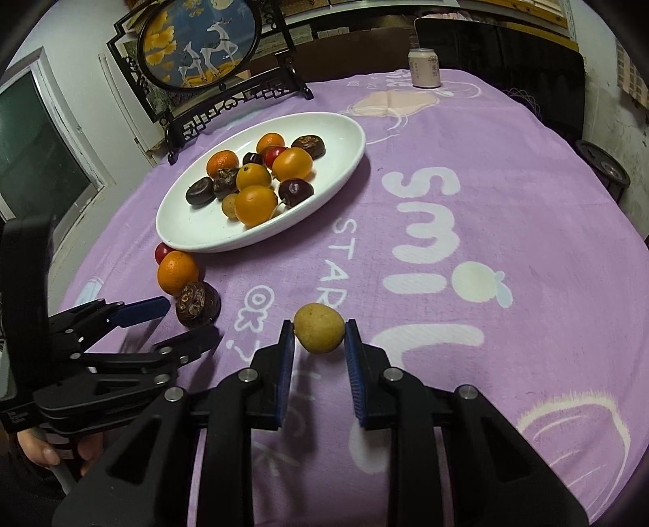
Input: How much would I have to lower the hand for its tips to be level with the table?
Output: ~1.7 cm
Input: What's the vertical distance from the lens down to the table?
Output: ~13.7 cm
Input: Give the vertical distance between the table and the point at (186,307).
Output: ~2.2 cm
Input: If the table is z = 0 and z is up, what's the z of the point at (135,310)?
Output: ~3.5 cm
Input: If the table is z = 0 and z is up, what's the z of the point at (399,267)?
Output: ~0.0 cm
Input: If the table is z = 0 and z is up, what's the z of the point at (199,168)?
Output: ~3.3 cm
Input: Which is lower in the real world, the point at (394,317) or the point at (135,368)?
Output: The point at (394,317)
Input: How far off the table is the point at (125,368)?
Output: ~6.4 cm
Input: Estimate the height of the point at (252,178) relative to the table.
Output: ~3.5 cm
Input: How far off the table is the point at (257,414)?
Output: ~6.9 cm
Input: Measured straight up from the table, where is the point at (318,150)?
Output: ~1.7 cm
